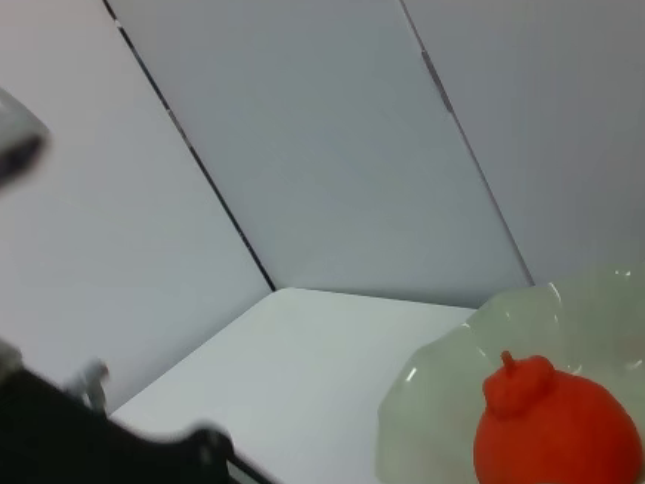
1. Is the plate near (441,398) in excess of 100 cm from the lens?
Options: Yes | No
No
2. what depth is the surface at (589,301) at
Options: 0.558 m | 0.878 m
0.558 m
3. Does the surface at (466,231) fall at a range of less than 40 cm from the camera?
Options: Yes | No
No
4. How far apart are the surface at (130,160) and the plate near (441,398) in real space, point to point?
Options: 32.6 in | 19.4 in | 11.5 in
19.4 in
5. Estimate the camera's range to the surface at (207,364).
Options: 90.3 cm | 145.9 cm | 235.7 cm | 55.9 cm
90.3 cm
